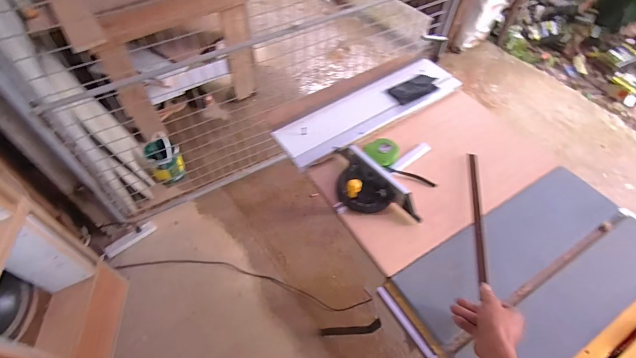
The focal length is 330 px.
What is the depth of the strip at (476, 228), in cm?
76.5
